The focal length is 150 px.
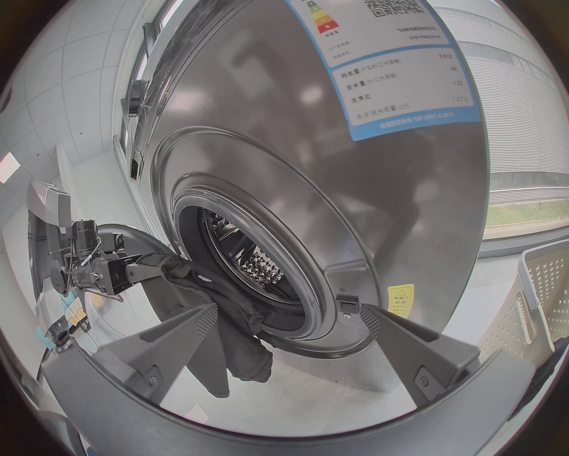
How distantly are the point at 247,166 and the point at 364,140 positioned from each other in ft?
0.265

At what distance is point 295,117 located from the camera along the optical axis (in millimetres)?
72

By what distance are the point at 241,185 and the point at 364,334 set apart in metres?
0.206

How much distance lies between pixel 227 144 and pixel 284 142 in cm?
5.1

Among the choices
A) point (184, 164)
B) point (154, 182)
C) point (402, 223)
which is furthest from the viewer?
point (154, 182)

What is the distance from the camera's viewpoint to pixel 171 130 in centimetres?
12.5

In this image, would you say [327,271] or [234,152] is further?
[327,271]

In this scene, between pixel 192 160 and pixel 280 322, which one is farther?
pixel 280 322

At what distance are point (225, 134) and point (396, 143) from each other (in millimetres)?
109

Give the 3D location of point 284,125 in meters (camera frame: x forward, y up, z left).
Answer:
(0.077, 0.058, 0.000)

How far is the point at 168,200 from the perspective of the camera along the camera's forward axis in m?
0.232

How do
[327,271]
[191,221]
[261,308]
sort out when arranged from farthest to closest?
1. [261,308]
2. [191,221]
3. [327,271]

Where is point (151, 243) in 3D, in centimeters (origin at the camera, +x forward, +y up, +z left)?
(30.0, -3.8, 32.2)

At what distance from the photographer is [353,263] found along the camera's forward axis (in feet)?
0.348

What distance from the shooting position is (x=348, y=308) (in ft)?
0.451

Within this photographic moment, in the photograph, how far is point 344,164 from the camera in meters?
0.073

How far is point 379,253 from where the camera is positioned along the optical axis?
0.289 ft

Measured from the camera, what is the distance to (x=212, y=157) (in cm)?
12.3

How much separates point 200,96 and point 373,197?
14.4 cm

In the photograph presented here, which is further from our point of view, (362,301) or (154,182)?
(154,182)

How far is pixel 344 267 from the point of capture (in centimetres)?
11.4

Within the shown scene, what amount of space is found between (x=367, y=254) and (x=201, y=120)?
16.2 centimetres

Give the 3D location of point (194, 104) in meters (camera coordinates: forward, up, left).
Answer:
(0.094, 0.102, 0.074)
